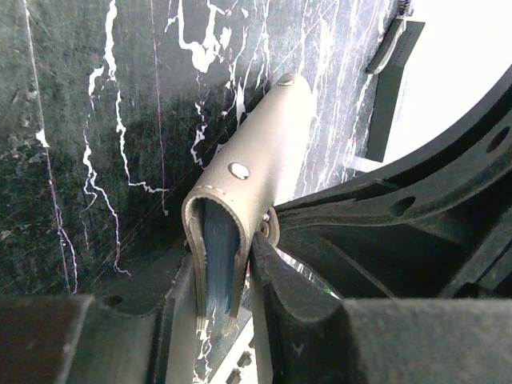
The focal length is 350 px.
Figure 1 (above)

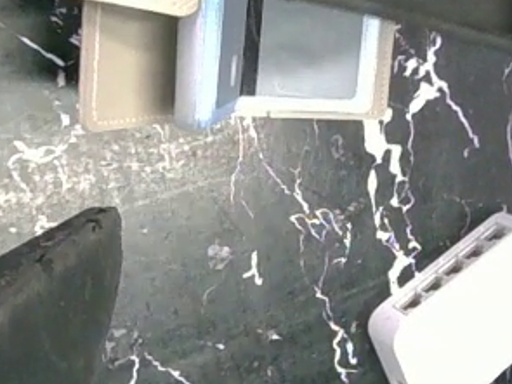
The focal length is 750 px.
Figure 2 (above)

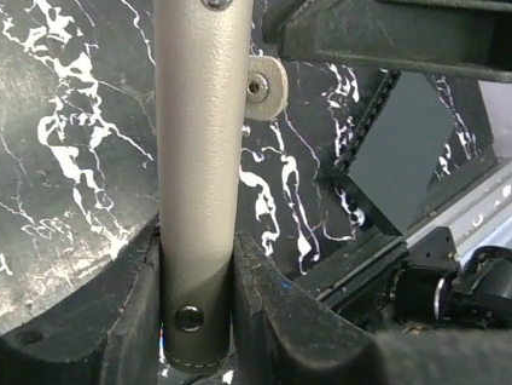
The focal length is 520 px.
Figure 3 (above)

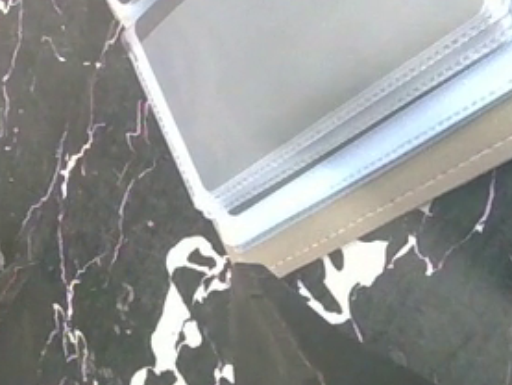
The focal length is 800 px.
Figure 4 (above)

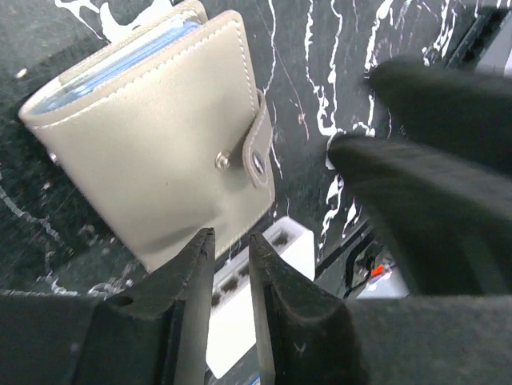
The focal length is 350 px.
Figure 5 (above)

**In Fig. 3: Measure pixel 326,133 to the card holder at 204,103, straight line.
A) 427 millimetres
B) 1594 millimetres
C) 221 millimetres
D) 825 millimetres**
A

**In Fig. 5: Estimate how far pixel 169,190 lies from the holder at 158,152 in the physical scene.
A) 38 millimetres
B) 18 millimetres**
B

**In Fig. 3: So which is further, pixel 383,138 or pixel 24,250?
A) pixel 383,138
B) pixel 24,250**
A

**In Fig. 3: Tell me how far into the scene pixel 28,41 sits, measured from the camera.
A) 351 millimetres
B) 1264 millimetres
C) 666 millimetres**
A

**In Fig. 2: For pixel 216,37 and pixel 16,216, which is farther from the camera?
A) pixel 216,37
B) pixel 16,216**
B

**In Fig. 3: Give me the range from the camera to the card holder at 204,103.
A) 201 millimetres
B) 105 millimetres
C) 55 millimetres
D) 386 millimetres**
B

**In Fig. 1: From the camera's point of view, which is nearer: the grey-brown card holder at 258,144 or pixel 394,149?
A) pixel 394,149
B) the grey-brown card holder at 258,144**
B

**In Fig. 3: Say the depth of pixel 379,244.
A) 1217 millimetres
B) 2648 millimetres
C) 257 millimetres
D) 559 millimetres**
D

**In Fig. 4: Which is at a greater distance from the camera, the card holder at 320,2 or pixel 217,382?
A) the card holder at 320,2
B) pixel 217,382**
B

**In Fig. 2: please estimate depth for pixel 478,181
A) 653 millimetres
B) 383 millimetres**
B

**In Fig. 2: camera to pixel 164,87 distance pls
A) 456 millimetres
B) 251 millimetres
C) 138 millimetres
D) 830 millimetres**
B

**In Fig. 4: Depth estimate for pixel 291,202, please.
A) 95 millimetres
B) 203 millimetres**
B

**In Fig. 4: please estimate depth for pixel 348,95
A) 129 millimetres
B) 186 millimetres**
B

